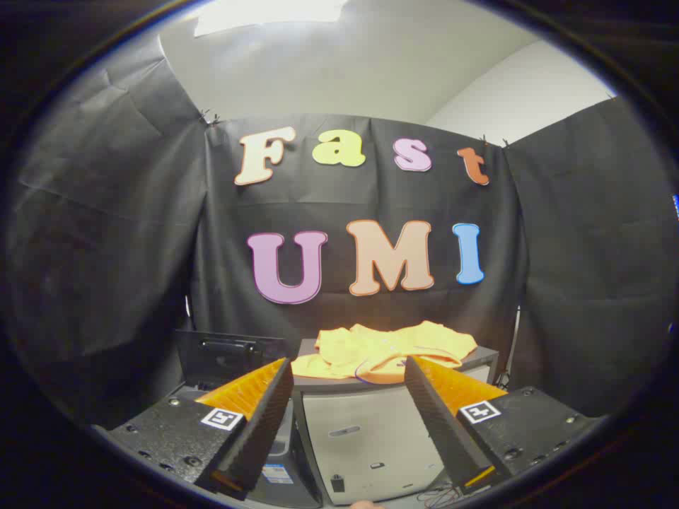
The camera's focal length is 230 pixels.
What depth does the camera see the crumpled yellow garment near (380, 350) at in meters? 0.393
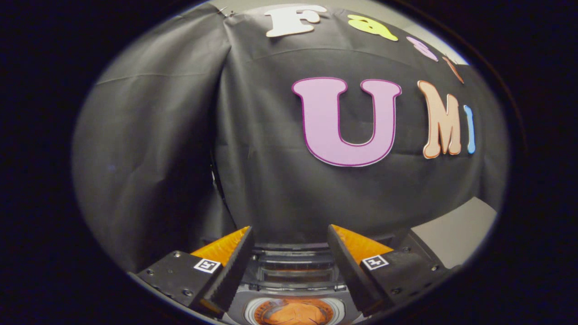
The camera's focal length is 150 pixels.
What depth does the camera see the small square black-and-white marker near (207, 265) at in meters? 0.057
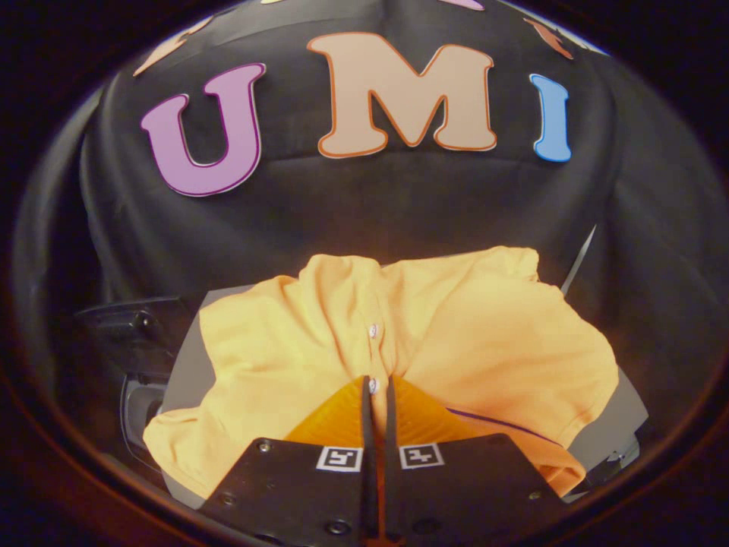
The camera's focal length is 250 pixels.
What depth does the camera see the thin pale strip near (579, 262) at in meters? 0.680
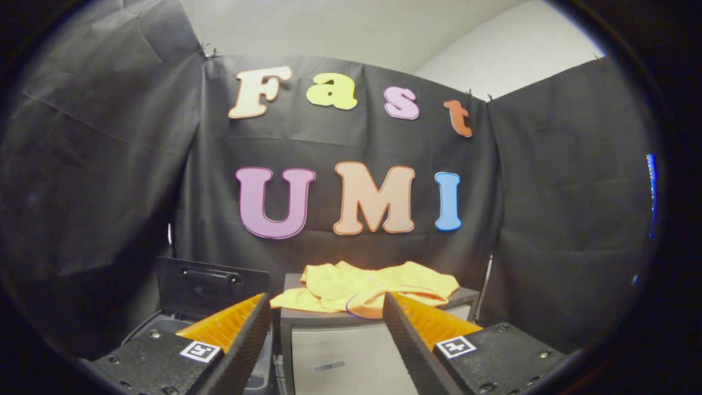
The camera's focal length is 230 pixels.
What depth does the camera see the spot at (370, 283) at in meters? 0.416
